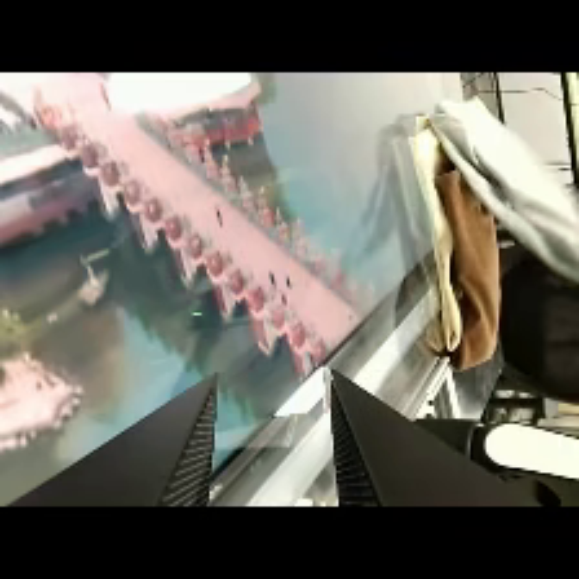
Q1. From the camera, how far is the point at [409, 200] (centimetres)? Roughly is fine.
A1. 81 centimetres

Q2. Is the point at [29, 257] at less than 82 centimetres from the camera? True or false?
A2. true

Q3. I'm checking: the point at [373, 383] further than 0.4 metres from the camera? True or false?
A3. true

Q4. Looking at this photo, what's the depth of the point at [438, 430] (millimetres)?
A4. 700 millimetres

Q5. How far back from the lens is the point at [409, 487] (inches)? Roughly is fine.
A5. 5 inches

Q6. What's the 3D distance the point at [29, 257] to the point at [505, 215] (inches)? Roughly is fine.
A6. 29 inches

